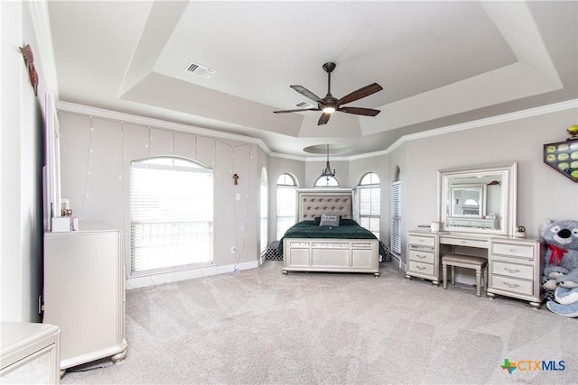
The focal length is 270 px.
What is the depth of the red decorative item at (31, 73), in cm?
164.4
